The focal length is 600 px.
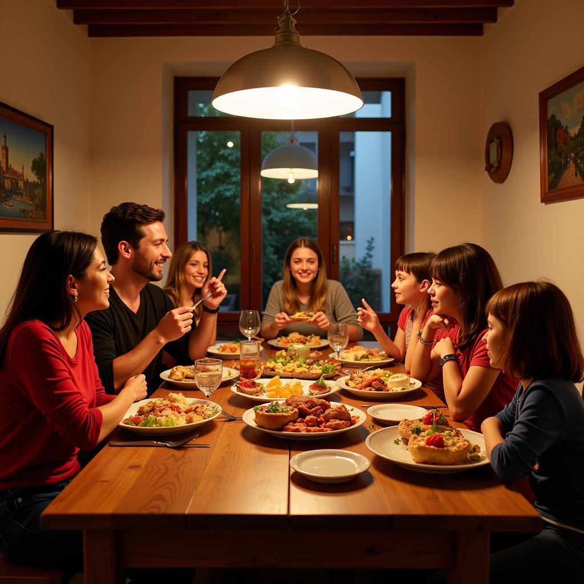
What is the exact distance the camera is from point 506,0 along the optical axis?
3791 mm

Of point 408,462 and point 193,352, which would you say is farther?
point 193,352

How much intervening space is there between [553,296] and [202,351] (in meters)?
1.82

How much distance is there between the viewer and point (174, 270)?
3.61 metres

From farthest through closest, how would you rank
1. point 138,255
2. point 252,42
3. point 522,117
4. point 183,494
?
point 252,42, point 522,117, point 138,255, point 183,494

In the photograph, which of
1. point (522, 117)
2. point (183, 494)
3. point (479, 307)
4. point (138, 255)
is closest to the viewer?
point (183, 494)

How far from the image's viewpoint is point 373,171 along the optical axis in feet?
16.4

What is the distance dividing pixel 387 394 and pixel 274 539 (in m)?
0.91

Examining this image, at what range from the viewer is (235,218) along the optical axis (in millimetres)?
5020

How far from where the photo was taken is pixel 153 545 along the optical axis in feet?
4.05

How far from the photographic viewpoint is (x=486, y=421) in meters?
1.57

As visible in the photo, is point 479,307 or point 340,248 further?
point 340,248

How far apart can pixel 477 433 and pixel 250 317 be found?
144cm

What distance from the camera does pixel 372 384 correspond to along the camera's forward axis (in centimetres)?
212

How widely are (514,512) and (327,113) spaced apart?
1636 mm

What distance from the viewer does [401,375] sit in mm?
2125

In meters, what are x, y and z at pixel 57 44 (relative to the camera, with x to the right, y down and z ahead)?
(-1.54, -1.63, 3.95)

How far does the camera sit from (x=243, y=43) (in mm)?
4520

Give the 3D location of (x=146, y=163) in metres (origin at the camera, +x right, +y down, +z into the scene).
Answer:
(-1.11, -0.98, 4.59)

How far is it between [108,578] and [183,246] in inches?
101

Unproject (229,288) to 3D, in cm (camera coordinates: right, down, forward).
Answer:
(-52, -3, 500)

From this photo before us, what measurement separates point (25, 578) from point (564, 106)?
3.14 meters
